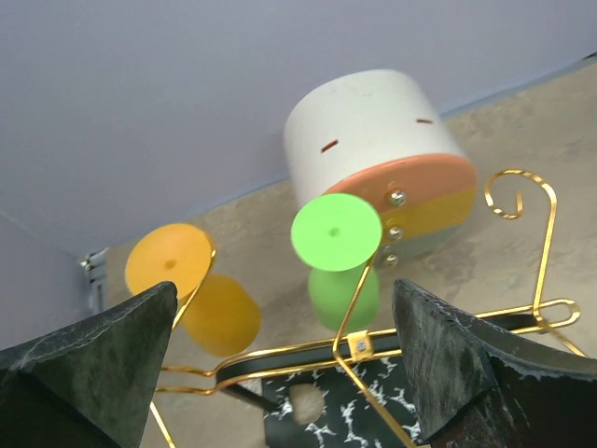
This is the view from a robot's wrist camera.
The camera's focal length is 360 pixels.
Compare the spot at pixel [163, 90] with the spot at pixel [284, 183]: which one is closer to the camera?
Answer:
spot at pixel [163, 90]
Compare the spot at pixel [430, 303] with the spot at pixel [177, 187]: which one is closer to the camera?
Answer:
spot at pixel [430, 303]
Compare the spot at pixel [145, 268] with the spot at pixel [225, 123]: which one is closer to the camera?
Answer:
spot at pixel [145, 268]
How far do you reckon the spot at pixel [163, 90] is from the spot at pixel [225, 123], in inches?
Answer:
4.3
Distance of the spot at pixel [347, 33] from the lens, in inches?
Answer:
21.6
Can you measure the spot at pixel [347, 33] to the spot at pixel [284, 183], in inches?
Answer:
11.4
